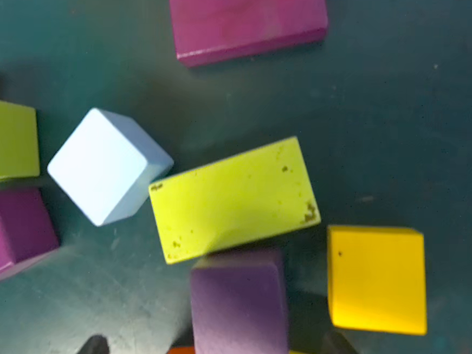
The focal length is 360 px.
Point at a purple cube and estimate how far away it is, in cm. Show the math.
Location: (237, 286)
Edges: (192, 314), (287, 306)
Apparent size = √((287 - 192)² + (314 - 306)²) = 95 px
Real size ≈ 3.1 cm
Depth = focal length · real size / apparent size = 360 · 3.1 / 95 = 11.7 cm
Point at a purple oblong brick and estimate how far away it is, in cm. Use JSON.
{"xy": [256, 8], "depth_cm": 13.6}
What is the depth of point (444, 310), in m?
0.130
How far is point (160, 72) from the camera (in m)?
0.159
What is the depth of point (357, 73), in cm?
14.0
